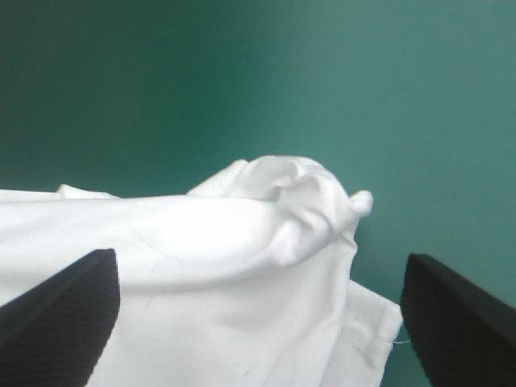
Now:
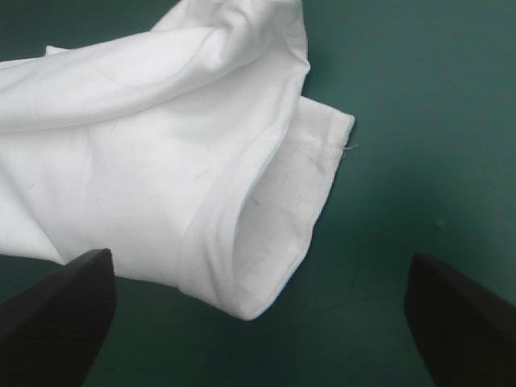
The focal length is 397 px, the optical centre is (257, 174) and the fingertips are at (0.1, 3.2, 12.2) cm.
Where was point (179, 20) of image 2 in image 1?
[226, 188]
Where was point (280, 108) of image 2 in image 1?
[333, 296]
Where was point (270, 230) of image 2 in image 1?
out of view
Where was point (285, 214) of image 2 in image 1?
out of view
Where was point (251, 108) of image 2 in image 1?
[303, 293]
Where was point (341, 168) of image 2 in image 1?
[389, 361]
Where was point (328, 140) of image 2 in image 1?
[380, 333]
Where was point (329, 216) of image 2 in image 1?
out of view
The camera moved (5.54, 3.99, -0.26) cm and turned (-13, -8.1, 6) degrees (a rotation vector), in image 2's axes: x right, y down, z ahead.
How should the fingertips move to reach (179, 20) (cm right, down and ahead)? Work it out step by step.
Match in image 1: (226, 188)
Lens distortion: small
Without the rotation = (226, 188) rotated by (13, 8.1, -6) degrees = (279, 97)
Parallax in x = 279 − 179 = 100 px
Pixels from centre = 279 − 257 = 22 px
Depth = (focal length × move right − pixels from centre × move ahead) ÷ parallax = (397 × 5.54 − 22 × (-0.26)) ÷ 100 = (2199.38 − (-5.72)) ÷ 100 = 2205.1 ÷ 100 = 22.1 cm
Right of the camera = (x − centre x) × depth ÷ focal length = (179 − 257) × 22.1 ÷ 397 = -4.3 cm
Down from the camera = (y − centre y) × depth ÷ focal length = (20 − 174) × 22.1 ÷ 397 = -8.6 cm
Offset = (right, down, depth) − fingertips = (-4.3, -8.6, 22.1) − (0.1, 3.2, 12.2) = (-4.4, -11.8, 9.9) cm
Between the fingers? no
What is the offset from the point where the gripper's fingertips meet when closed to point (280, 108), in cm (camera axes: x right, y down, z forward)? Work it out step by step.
Match in image 1: (333, 296)
Lens distortion: small
Without the rotation = (333, 296) rotated by (13, 8.1, -6) degrees = (397, 194)
Parallax in x = 397 − 280 = 117 px
Pixels from centre = 397 − 257 = 140 px
Depth = (focal length × move right − pixels from centre × move ahead) ÷ parallax = (397 × 5.54 − 140 × (-0.26)) ÷ 117 = (2199.38 − (-36.4)) ÷ 117 = 2235.78 ÷ 117 = 19.1 cm
Right of the camera = (x − centre x) × depth ÷ focal length = (280 − 257) × 19.1 ÷ 397 = 1.1 cm
Down from the camera = (y − centre y) × depth ÷ focal length = (108 − 174) × 19.1 ÷ 397 = -3.2 cm
Offset = (right, down, depth) − fingertips = (1.1, -3.2, 19.1) − (0.1, 3.2, 12.2) = (1.0, -6.4, 6.9) cm
Between the fingers? no
